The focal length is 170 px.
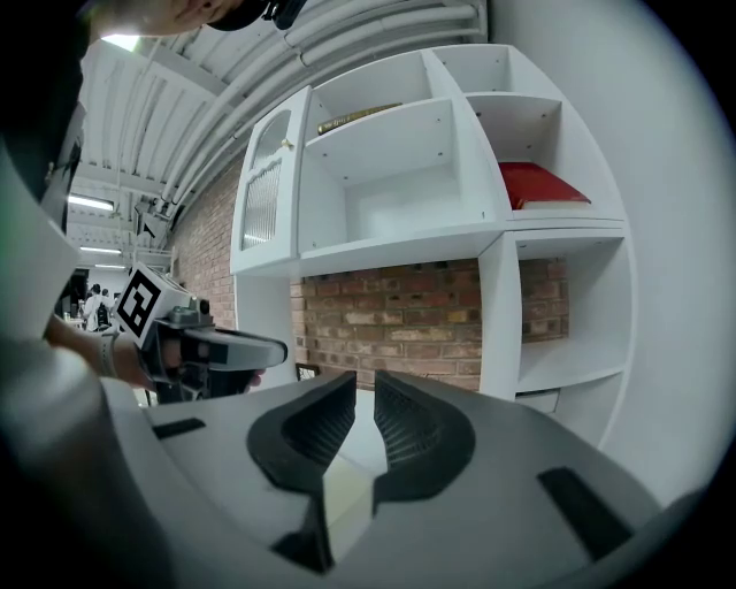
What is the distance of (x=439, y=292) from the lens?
0.535 metres

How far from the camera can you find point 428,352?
54.7cm

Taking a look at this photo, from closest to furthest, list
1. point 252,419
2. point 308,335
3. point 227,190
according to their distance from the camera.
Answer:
point 252,419
point 308,335
point 227,190

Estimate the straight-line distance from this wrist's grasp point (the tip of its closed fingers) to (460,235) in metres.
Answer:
0.255

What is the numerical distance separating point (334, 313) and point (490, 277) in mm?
548

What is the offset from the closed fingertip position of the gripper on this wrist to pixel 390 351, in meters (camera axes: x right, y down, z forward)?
(0.089, 0.169, 0.491)

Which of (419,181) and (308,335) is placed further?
(308,335)

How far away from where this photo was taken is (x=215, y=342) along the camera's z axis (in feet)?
0.393

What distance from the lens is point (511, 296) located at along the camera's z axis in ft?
0.736

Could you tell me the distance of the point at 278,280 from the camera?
63.6 cm

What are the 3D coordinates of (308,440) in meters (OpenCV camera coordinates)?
(-0.025, 0.064, 0.058)

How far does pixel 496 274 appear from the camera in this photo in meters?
0.286

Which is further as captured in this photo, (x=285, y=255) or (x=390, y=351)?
(x=390, y=351)

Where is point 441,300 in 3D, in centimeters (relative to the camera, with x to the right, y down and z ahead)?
(23.7, 3.7, 53.5)

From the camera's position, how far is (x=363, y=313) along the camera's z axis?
0.636 m

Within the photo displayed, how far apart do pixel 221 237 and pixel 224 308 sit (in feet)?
1.865

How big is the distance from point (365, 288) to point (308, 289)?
0.875 ft

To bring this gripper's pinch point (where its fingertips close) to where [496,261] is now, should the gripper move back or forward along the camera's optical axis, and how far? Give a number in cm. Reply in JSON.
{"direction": "forward", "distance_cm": 17.2}

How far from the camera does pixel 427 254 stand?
0.396 m

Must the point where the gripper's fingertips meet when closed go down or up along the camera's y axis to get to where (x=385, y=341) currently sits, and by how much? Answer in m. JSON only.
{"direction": "down", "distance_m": 0.132}

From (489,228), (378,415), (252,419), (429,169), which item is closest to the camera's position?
(252,419)

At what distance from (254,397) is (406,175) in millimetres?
643

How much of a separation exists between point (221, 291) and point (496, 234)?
5.056 feet

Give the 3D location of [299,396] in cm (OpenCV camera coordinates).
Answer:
(-3.0, 4.8, 6.7)

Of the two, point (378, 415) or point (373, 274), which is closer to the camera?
point (378, 415)

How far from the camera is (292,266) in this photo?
1.436 ft

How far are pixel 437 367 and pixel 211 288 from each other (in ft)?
5.488
